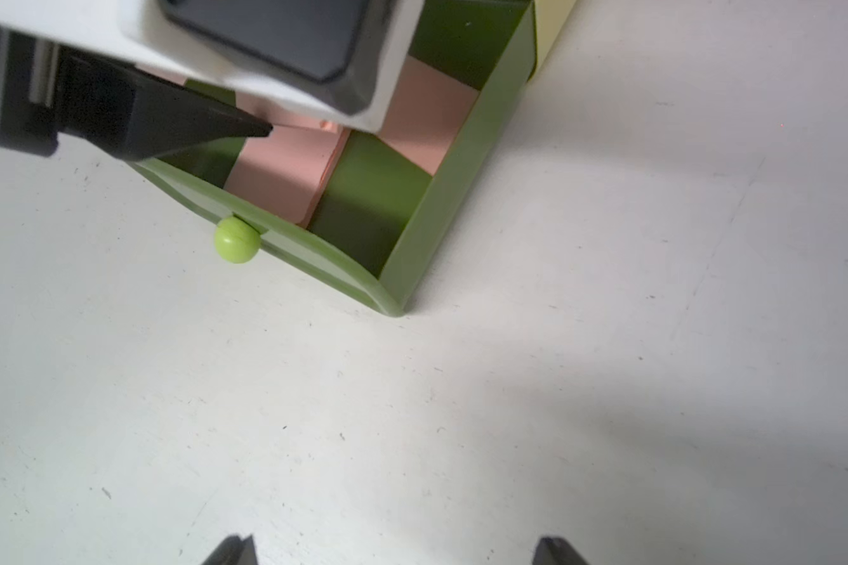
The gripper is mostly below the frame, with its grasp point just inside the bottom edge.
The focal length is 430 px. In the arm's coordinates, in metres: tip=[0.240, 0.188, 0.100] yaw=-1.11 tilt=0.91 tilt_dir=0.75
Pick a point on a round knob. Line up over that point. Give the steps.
Round knob: at (238, 241)
Where the gripper would land: (464, 538)
Offset right in the picture ≈ -0.100 m
Offset up in the picture ≈ 0.128 m
Picture right, in the arm's axes = (cos(yaw), sin(yaw)) = (cos(-1.11), sin(-1.11)) = (0.445, -0.896)
Picture up, in the arm's axes = (-sin(yaw), cos(yaw)) = (0.896, 0.445)
Move = offset right × picture right + offset up × picture up = -0.100 × (0.445, -0.896) + 0.128 × (0.896, 0.445) = (0.070, 0.147) m
New position = tip + move = (0.240, 0.188) + (0.070, 0.147) = (0.310, 0.335) m
Distance to move = √(0.070² + 0.147²) = 0.163 m
Lined up to begin with (within 0.02 m)? 0.163 ≥ 0.02, so no
